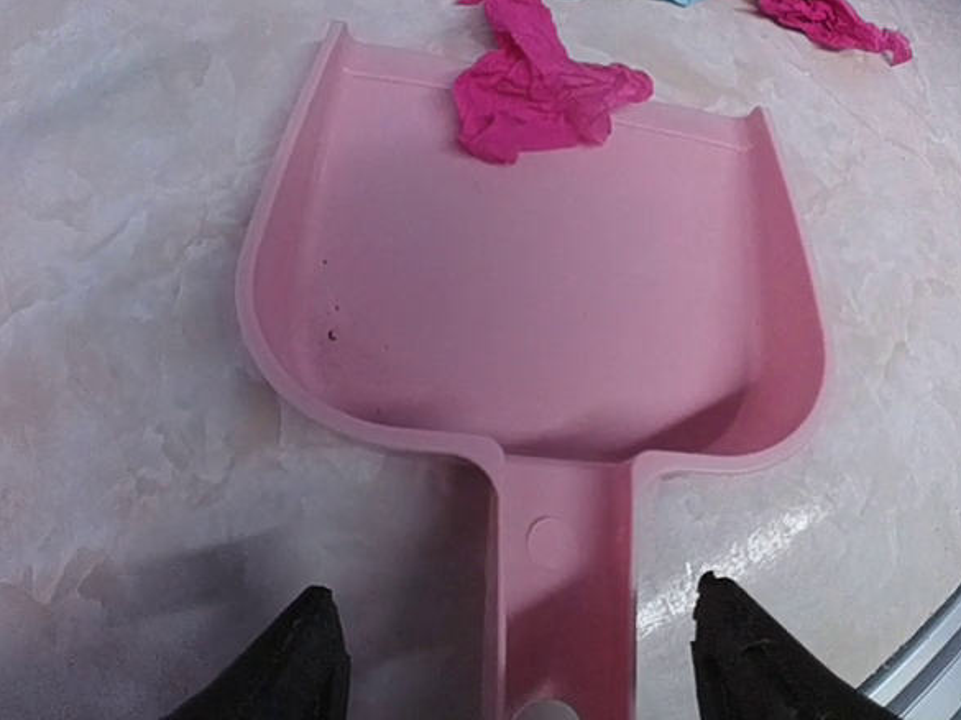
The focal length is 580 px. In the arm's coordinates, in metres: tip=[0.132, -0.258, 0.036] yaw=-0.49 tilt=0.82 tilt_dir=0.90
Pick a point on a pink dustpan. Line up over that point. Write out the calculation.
Pink dustpan: at (588, 324)
Where the gripper would land: (519, 613)
Gap right in the picture ≈ 0.026 m
Gap up in the picture ≈ 0.067 m
Picture right, in the arm's axes = (cos(yaw), sin(yaw)) = (cos(-0.49), sin(-0.49)) = (0.882, -0.471)
Picture up, in the arm's axes = (-sin(yaw), cos(yaw)) = (0.471, 0.882)
Move = gap right × picture right + gap up × picture up = 0.026 × (0.882, -0.471) + 0.067 × (0.471, 0.882) = (0.054, 0.047) m
Goal = tip + move = (0.132, -0.258) + (0.054, 0.047) = (0.186, -0.211) m
Length of the move = √(0.054² + 0.047²) = 0.072 m
Lined up before moving (within 0.02 m)? 0.072 ≥ 0.02, so no
